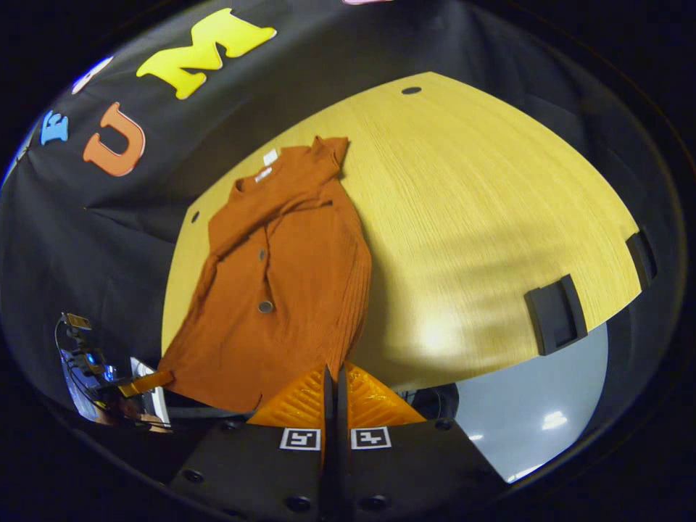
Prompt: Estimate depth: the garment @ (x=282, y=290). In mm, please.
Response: Seen from the camera, the garment @ (x=282, y=290) lies at a depth of 351 millimeters.

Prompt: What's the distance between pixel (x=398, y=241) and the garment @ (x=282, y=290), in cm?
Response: Pixel (x=398, y=241) and the garment @ (x=282, y=290) sit about 19 centimeters from each other.

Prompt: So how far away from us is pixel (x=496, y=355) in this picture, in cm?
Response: Looking through the camera, pixel (x=496, y=355) is about 19 centimeters away.

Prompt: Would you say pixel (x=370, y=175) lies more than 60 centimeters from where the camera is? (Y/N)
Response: N.

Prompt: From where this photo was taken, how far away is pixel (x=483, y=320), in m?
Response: The camera is separated from pixel (x=483, y=320) by 0.21 meters.

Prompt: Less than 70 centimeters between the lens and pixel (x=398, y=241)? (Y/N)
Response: Y.

